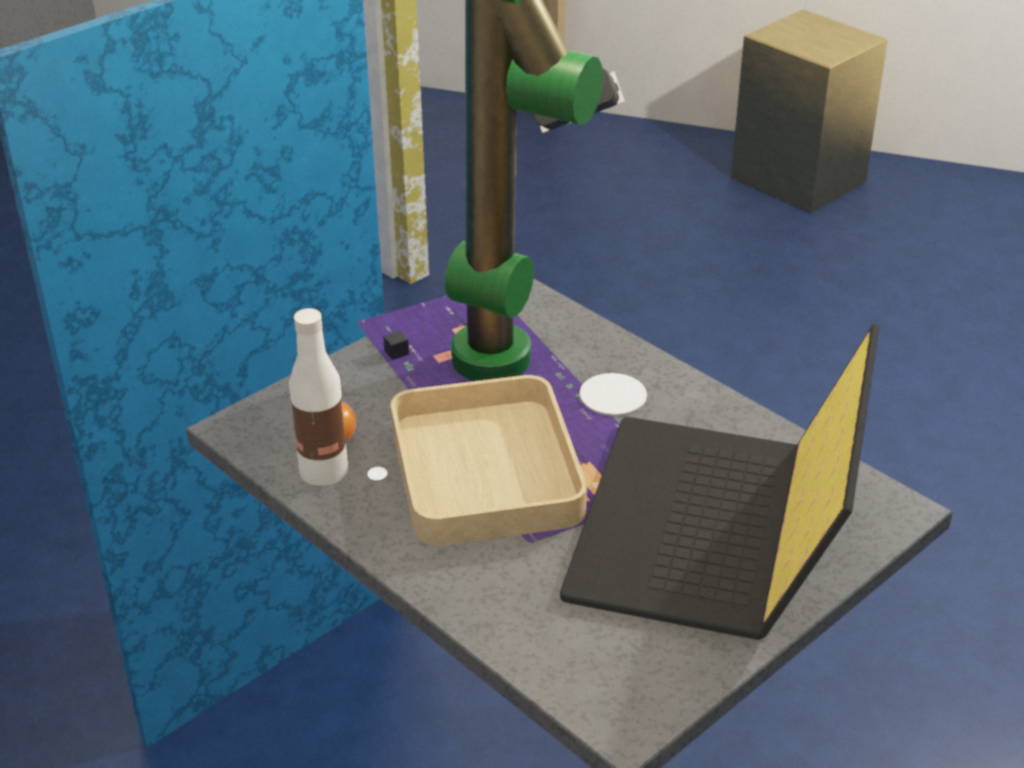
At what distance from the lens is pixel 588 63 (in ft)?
5.779

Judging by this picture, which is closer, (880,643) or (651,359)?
(651,359)

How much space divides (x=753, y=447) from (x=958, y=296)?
211.2 cm

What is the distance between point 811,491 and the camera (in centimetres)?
168.0

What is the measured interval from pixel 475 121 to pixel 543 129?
221 millimetres

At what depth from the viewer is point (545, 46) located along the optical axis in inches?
68.94

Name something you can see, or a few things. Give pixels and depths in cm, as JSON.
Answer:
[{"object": "bottle", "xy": [317, 406], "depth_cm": 177.4}, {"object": "tray", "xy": [486, 460], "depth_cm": 187.8}]

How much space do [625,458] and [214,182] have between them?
2.556 feet

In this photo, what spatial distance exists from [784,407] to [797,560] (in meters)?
1.872

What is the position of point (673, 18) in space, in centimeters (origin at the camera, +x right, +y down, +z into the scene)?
(47.1, -106.7, 438.7)

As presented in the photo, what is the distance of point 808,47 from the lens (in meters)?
3.968

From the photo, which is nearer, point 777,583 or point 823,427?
point 777,583

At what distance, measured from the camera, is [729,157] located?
4397 mm

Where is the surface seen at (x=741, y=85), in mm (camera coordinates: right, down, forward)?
(629, -818, 4118)

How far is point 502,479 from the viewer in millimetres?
1848

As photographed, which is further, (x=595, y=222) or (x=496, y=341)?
(x=595, y=222)

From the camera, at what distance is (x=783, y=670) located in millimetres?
2796

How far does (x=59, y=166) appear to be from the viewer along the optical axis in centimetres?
201.6
